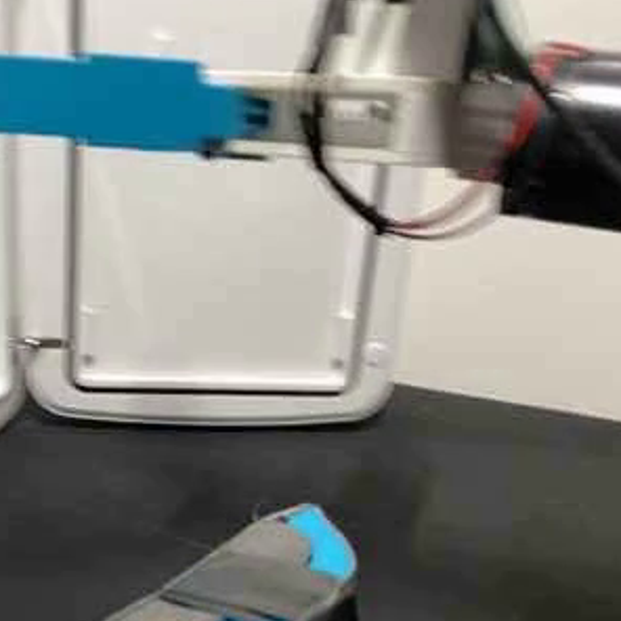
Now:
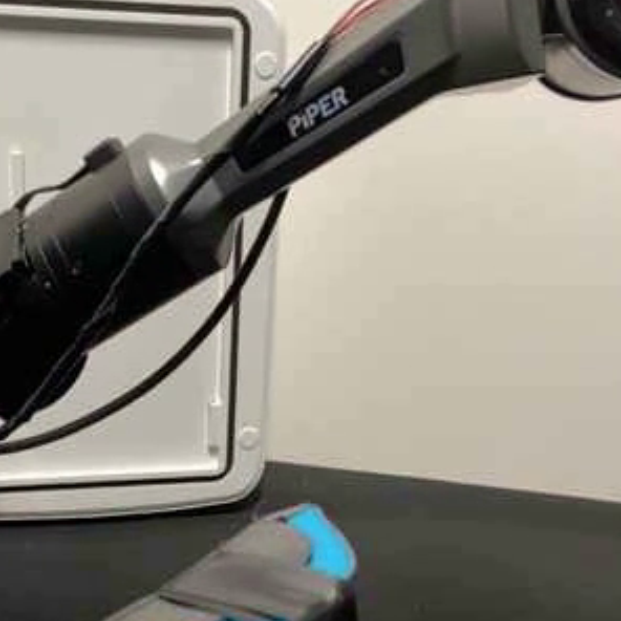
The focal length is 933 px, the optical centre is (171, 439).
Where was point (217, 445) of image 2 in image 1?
[341, 359]
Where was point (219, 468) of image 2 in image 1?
[341, 384]
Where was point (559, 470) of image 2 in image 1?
out of view
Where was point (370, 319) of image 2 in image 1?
[517, 237]
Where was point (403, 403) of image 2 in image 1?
[544, 330]
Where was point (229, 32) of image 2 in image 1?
out of view
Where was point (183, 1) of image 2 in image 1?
out of view
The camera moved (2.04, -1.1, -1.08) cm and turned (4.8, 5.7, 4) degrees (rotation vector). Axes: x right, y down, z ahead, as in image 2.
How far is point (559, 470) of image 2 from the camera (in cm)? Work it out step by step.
Match in image 1: out of view, so can't triangulate
Depth by eye ≈ 80.5 cm
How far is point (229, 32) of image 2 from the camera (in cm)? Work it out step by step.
Match in image 1: out of view, so can't triangulate
Depth by eye ≈ 63.8 cm
